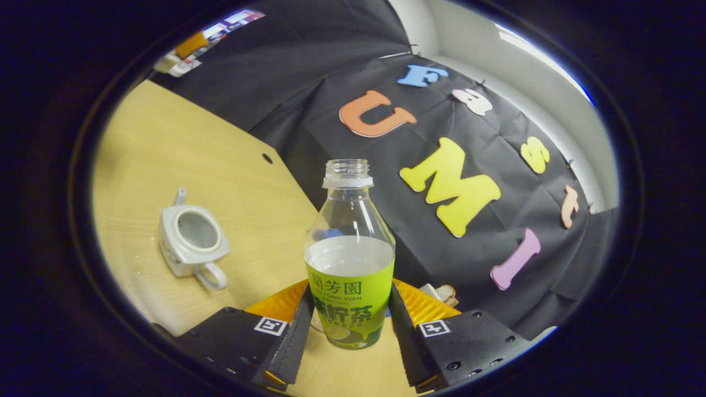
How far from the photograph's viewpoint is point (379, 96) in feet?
2.73

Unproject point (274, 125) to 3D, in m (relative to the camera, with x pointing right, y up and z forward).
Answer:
(-0.475, 0.523, 0.884)

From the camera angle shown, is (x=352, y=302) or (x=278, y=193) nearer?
(x=352, y=302)

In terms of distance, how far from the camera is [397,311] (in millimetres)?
91

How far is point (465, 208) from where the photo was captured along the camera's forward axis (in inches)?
23.04

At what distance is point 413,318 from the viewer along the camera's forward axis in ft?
0.24

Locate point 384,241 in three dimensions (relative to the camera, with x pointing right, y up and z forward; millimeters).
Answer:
(18, -27, 106)

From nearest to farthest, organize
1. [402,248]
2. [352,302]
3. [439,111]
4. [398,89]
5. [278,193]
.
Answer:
[352,302] → [278,193] → [402,248] → [439,111] → [398,89]

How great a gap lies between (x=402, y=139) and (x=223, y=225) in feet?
2.45

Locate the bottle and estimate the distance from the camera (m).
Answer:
(350, 259), 0.095 m

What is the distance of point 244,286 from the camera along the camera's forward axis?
7.05 inches

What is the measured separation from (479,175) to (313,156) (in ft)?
2.44

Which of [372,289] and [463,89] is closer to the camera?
[372,289]

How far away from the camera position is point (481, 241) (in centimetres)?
53.1

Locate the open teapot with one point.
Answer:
[191, 240]

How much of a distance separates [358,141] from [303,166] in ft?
0.93

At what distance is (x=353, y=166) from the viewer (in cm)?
10.4

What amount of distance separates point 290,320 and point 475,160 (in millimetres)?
838

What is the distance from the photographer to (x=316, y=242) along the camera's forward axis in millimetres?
102
